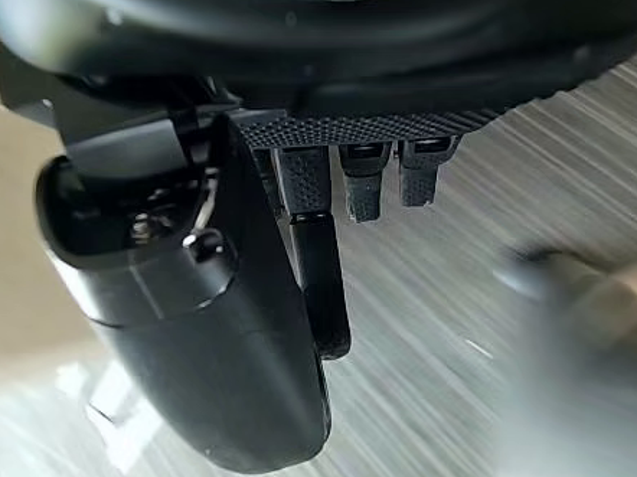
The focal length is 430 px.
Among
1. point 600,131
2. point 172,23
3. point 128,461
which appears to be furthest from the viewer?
point 128,461

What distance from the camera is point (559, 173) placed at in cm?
54.8

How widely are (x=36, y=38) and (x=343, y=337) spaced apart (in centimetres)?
12.7

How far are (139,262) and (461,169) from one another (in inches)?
23.26

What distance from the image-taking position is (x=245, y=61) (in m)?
0.06

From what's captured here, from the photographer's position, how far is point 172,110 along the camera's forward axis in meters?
0.06

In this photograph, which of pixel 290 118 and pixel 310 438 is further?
pixel 310 438

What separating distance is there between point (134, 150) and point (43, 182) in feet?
0.06

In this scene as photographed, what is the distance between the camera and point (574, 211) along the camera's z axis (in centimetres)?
54.2

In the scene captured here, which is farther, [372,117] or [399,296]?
[399,296]

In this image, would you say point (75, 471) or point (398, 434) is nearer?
point (398, 434)

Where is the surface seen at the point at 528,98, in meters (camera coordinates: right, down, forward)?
(0.032, -0.021, 0.069)

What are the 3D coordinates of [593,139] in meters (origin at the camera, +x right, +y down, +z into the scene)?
(0.326, -0.118, 0.533)

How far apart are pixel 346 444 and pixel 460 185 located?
44.6cm

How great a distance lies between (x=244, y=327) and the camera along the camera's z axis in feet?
0.24

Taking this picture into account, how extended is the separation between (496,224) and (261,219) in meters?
0.56

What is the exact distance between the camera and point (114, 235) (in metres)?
0.07

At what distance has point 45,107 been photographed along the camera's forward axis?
0.06 m

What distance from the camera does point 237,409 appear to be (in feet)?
0.28

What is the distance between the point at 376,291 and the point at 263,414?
58.5 cm

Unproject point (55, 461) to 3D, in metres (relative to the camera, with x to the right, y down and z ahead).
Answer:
(-0.716, 0.608, 1.149)

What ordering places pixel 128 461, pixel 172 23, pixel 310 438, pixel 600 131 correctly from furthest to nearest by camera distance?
pixel 128 461 → pixel 600 131 → pixel 310 438 → pixel 172 23

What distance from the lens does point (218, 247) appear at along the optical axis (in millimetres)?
65
